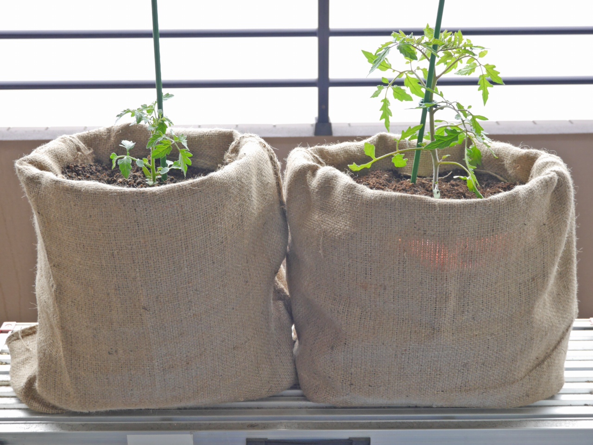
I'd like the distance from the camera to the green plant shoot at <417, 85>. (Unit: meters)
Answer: Around 1.020 m.
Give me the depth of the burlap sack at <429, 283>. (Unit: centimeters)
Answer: Around 96.3 cm.
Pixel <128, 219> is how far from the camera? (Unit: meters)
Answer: Around 0.936 m.
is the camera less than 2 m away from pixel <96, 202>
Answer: Yes.
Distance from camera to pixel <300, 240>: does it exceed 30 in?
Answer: Yes.
